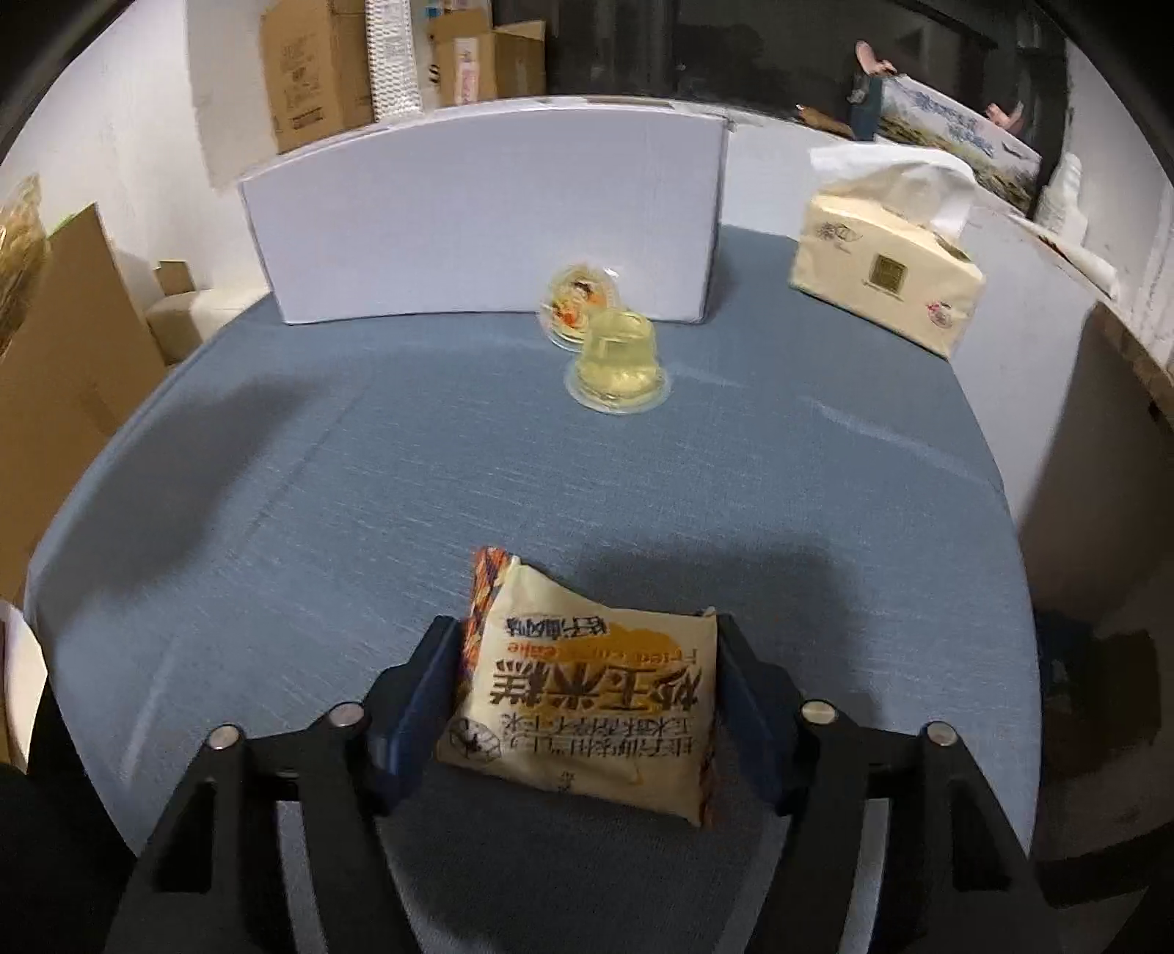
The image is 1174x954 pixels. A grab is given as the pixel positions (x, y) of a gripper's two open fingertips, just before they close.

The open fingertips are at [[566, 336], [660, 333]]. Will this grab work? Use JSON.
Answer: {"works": false, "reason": "misses"}

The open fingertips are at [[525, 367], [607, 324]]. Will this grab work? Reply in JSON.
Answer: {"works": false, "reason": "slips"}

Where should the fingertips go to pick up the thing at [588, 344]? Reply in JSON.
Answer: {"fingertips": [[564, 365], [669, 368]]}

